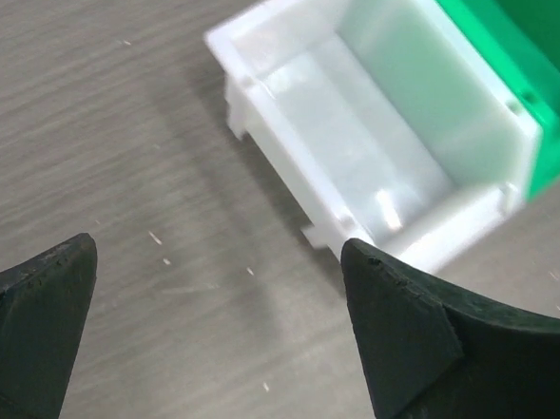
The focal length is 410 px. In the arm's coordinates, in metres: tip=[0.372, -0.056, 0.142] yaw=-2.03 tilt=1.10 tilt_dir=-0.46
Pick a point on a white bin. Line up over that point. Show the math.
White bin: at (394, 133)
Spot straight below the gripper: (219, 264)
Gap right in the image ≈ 0.123 m
Gap up in the image ≈ 0.091 m
Image right, in the arm's axes = (cos(yaw), sin(yaw)) = (cos(-2.03), sin(-2.03)) = (-0.443, -0.896)
Image up, in the arm's axes = (-sin(yaw), cos(yaw)) = (0.896, -0.443)
Move = gap right × image right + gap up × image up = 0.123 × (-0.443, -0.896) + 0.091 × (0.896, -0.443) = (0.027, -0.151) m
Target = tip + move = (0.372, -0.056) + (0.027, -0.151) = (0.399, -0.207) m
Distance to move = √(0.027² + (-0.151)²) = 0.153 m
Lined up already (within 0.02 m)? 0.153 ≥ 0.02, so no
